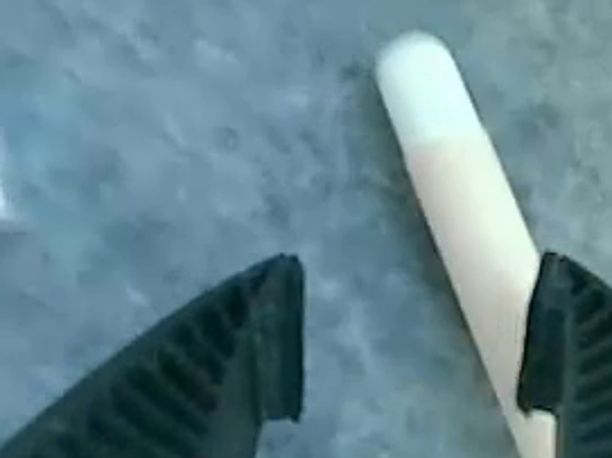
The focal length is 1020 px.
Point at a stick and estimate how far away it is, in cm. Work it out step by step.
Position in the image: (468, 192)
Edges: (453, 286), (539, 252)
Size in pixels = sqrt((539 - 453)^2 + (286 - 252)^2) = 92 px
True size ≈ 1.2 cm
Distance = focal length * true size / size in pixels = 1020 * 1.2 / 92 = 13.3 cm
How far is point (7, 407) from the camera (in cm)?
12.4
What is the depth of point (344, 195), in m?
0.13
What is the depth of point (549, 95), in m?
0.14
